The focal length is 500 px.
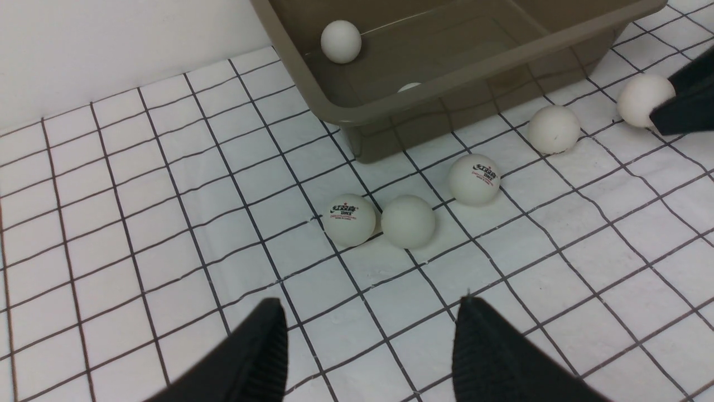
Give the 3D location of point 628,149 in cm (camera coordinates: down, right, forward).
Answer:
(-4.8, 22.3, 41.9)

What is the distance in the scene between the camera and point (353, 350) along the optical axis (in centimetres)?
33.7

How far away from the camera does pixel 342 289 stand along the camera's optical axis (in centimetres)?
36.4

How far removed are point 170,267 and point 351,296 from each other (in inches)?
5.61

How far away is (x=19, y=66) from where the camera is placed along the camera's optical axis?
0.459 meters

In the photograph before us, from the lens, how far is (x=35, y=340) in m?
0.358

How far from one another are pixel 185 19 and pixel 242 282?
275 millimetres

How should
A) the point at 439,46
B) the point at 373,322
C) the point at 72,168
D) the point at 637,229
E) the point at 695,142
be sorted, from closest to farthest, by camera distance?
the point at 373,322 → the point at 637,229 → the point at 695,142 → the point at 72,168 → the point at 439,46

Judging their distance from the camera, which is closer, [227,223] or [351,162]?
[227,223]

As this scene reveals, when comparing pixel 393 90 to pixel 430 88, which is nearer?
pixel 430 88

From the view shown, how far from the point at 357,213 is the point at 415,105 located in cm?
8.6

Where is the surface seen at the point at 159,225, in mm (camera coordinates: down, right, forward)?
(15, -162, 410)

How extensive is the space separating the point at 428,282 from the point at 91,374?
0.238 m

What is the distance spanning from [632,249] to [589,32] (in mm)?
162

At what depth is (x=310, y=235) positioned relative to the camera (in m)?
0.393

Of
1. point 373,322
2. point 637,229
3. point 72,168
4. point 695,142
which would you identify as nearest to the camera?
point 373,322

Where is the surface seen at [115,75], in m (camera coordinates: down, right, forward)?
(-0.131, -0.240, 0.499)

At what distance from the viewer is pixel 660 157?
0.413 meters

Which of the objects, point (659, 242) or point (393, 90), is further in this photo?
point (393, 90)

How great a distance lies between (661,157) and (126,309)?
433mm

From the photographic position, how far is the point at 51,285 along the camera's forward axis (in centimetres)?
38.4

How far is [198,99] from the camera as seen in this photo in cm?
49.7

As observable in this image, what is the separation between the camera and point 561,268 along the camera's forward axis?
0.361 metres
